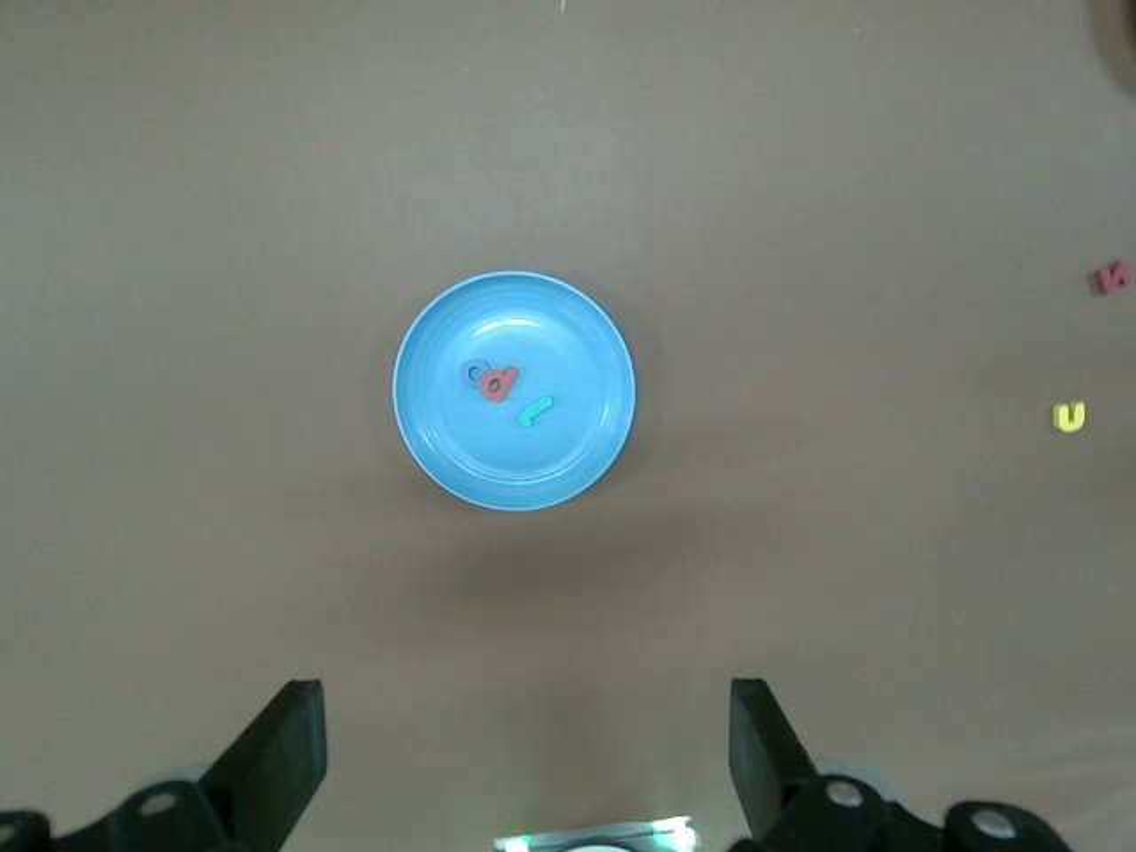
The depth of the blue plate is 58.0 centimeters.
The span of the blue plate from edge to edge is 19.8 centimeters.
